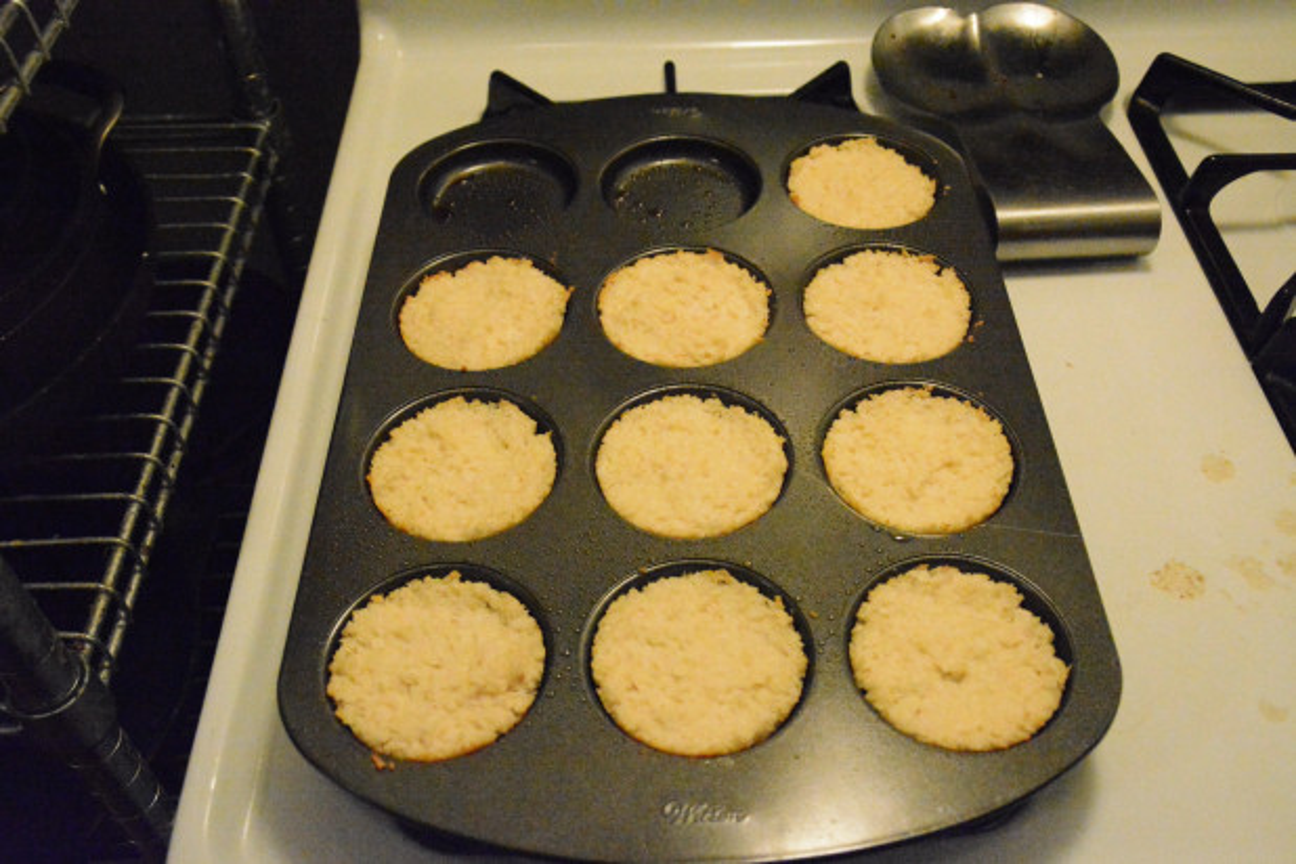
Planning a pinch grasp on the golden brown macaroon at (437,667): how wide is it?
A. 2.6 inches B. 4.4 inches
Answer: A.
